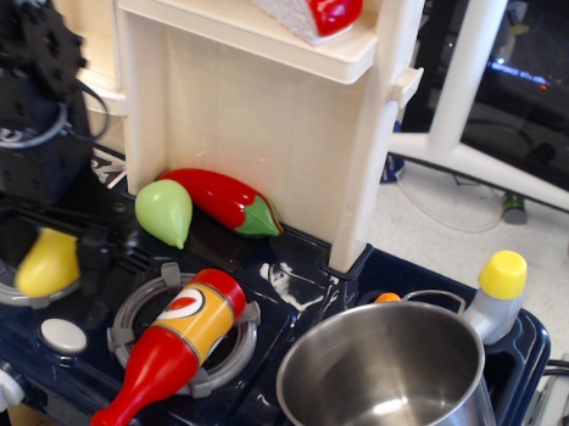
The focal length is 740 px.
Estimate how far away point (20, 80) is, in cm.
31.0
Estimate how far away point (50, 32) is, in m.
0.31
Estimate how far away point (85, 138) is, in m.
0.38
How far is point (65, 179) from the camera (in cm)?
37.2
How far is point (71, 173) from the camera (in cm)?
37.6
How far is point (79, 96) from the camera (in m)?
0.36
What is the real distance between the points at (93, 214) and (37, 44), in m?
0.10
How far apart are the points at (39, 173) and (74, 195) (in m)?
0.03
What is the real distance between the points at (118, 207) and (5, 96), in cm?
7.7
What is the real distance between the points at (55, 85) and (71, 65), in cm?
1.9
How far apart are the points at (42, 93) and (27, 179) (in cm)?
4.8
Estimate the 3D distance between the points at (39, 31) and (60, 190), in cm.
9.5
